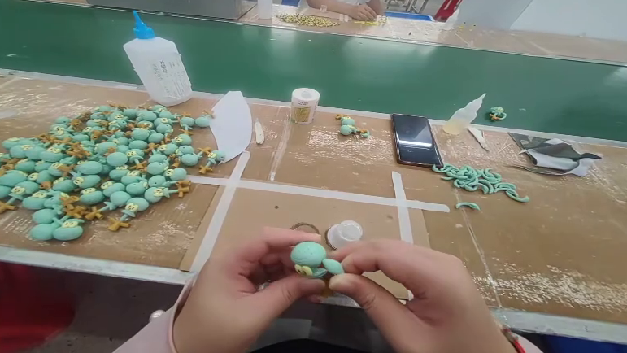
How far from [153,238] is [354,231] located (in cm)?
24.2

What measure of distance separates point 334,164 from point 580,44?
1.684 meters

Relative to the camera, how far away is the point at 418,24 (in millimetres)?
1055

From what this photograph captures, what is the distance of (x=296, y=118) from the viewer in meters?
0.474

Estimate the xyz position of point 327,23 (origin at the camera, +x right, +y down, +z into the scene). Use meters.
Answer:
(0.061, -0.819, 0.913)

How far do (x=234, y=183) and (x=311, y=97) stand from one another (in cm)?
23.1

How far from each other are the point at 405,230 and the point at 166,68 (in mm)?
505

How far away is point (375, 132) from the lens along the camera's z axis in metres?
0.501

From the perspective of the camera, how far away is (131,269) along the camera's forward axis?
0.308 m

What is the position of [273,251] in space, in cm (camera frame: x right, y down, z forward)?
(-3.0, 7.1, 20.7)

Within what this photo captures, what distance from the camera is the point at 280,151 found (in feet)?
1.431

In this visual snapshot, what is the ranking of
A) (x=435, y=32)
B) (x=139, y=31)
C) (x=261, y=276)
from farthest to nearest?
(x=435, y=32)
(x=139, y=31)
(x=261, y=276)

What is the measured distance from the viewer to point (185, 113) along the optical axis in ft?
1.491

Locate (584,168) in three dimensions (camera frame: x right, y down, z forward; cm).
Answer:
(50.4, -2.5, 50.5)

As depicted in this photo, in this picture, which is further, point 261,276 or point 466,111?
point 466,111

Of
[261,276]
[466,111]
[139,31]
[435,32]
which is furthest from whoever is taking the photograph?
[435,32]

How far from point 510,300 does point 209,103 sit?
1.967 ft

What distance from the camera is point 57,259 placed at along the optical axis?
11.94 inches

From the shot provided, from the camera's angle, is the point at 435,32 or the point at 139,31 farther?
the point at 435,32

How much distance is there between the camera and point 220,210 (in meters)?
0.358

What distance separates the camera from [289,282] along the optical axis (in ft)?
0.661

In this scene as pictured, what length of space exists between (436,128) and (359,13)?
946 millimetres
